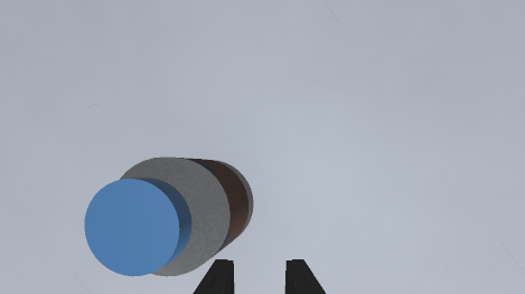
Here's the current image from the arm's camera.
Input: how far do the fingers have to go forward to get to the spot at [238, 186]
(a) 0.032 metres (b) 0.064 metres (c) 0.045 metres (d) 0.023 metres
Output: b
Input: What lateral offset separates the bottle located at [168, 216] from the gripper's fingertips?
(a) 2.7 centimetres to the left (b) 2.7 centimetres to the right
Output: a
